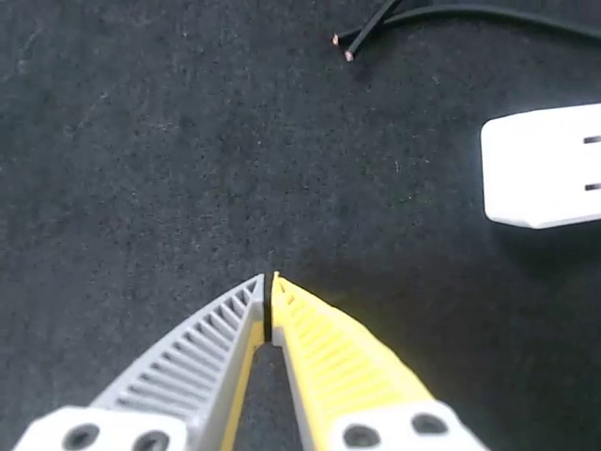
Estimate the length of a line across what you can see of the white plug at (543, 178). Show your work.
Actual size ~ 3.1 cm
Edge pixels: (540, 110), (546, 227)
Size in pixels = sqrt((546 - 540)**2 + (227 - 110)**2) = 117 px
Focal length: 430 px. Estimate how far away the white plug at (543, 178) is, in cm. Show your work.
Distance = focal length * actual size / size in pixels = 430 * 3.1 / 117 = 11.4 cm
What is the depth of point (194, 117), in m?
0.15
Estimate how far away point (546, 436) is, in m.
0.12
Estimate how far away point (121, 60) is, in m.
0.15
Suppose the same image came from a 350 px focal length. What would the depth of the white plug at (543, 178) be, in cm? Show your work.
Distance = focal length * actual size / size in pixels = 350 * 3.1 / 117 = 9.3 cm
